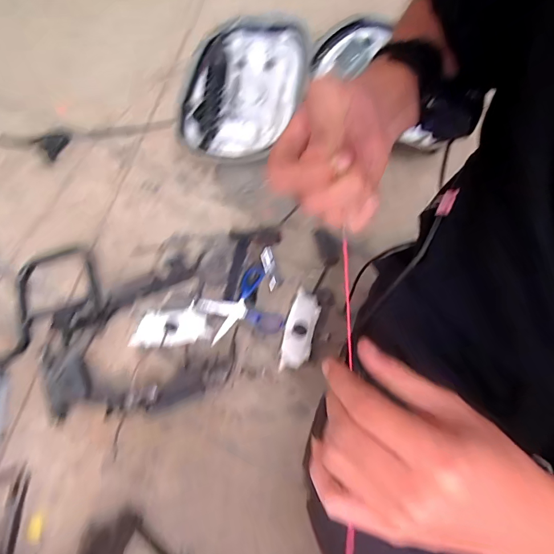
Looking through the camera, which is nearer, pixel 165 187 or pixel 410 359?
pixel 410 359

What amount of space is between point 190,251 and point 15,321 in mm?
350

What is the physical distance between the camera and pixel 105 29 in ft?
2.965

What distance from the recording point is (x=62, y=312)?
0.768 metres

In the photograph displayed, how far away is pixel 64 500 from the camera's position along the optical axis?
2.368 feet

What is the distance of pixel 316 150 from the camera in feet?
0.750

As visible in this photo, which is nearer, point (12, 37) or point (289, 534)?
point (289, 534)

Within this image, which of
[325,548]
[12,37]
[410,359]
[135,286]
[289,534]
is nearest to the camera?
[410,359]

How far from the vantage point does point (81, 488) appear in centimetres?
72.7

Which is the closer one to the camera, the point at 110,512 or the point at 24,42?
the point at 110,512

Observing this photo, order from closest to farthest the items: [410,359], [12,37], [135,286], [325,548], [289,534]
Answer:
1. [410,359]
2. [325,548]
3. [289,534]
4. [135,286]
5. [12,37]

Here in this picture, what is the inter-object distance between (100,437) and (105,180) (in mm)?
501

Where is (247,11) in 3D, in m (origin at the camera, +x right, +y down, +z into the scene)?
(-0.074, -0.658, 0.953)

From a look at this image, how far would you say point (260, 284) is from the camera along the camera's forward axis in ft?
2.534

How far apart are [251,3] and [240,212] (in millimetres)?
548

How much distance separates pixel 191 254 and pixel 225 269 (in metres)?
0.076

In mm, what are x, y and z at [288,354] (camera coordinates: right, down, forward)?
(21, 140, 738)

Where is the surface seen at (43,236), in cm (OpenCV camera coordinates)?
(-46.5, -8.1, 79.4)

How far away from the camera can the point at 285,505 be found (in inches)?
27.89

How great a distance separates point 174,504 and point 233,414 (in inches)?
7.26

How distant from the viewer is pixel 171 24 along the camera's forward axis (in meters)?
0.925

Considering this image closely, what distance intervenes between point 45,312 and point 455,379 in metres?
0.732

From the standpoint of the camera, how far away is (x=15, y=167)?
817mm
